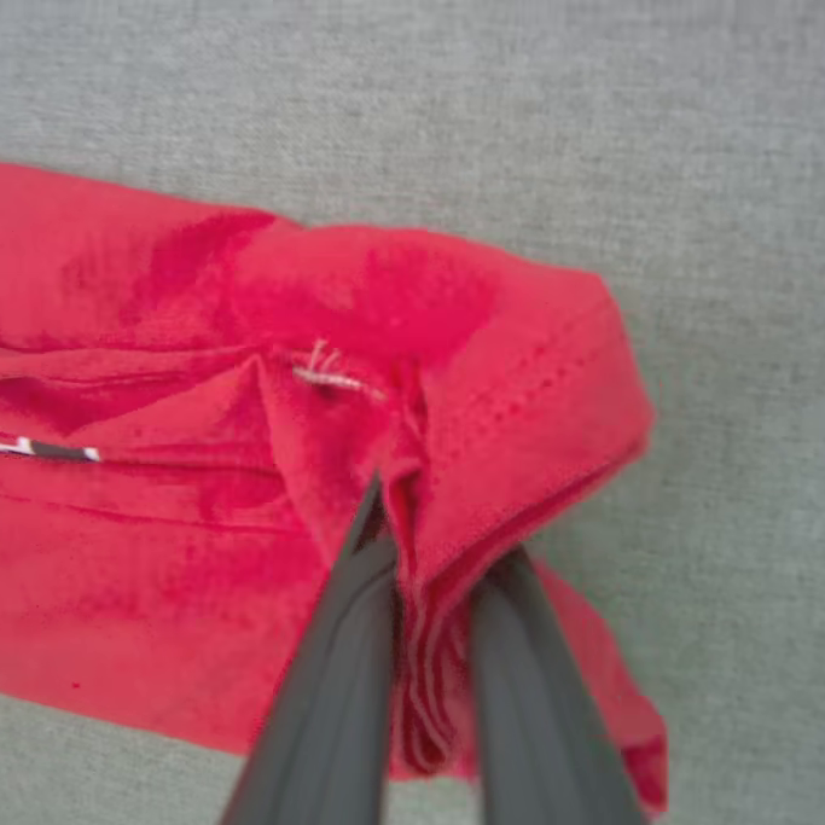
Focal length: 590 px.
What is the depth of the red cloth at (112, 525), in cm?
15.6
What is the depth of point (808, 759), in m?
0.128
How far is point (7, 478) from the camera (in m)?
0.152
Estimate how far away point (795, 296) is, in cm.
12.5
